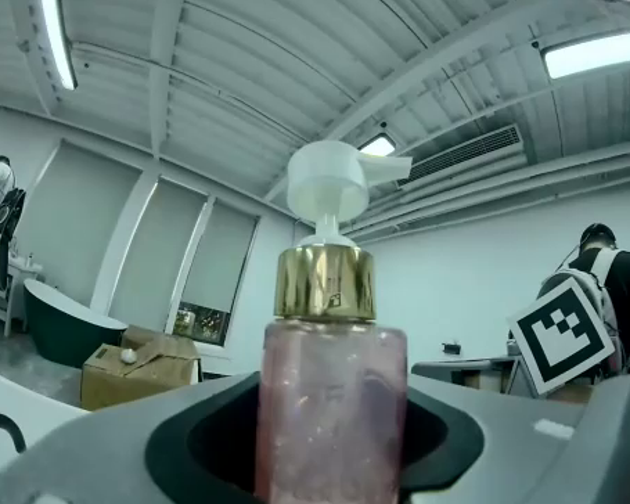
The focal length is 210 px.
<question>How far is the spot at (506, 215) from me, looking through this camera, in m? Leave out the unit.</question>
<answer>1.85</answer>
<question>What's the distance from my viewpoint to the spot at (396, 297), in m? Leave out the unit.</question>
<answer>2.69</answer>
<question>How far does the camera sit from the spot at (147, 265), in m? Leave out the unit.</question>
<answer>2.46</answer>
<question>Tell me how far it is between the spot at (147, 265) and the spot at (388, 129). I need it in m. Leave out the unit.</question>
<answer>3.40</answer>
